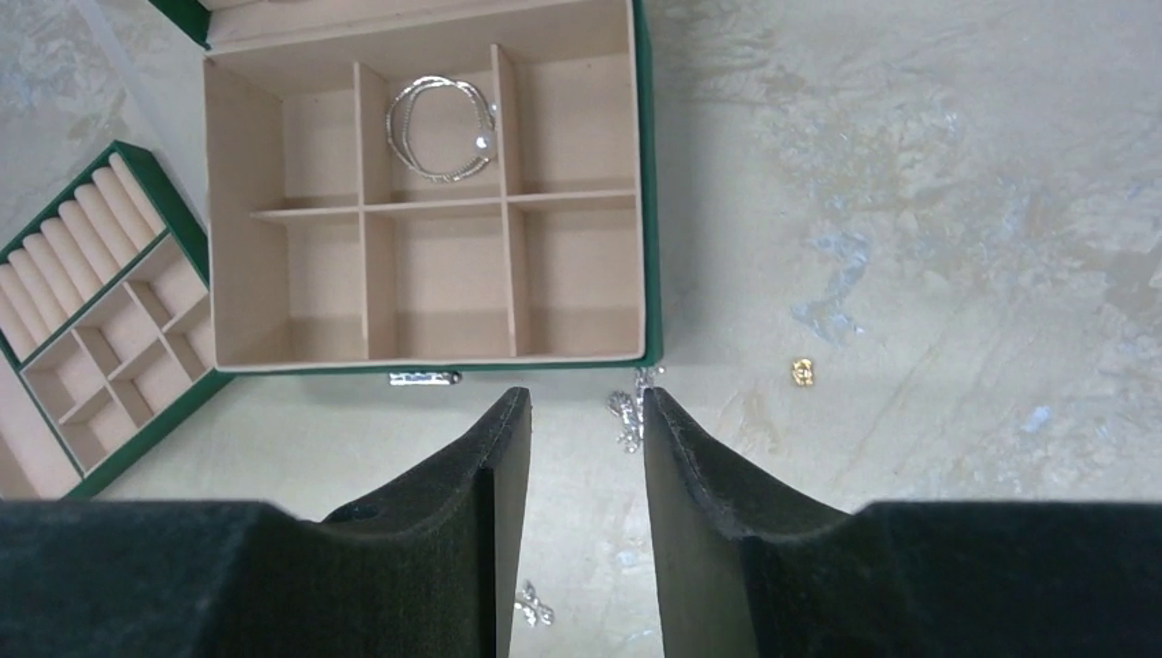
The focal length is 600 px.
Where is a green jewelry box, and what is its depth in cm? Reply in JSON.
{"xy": [110, 376], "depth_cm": 36.9}
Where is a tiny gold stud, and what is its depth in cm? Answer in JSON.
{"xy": [800, 369], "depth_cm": 30.9}
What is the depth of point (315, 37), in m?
0.291
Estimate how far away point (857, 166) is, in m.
0.303
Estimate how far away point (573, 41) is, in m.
0.302
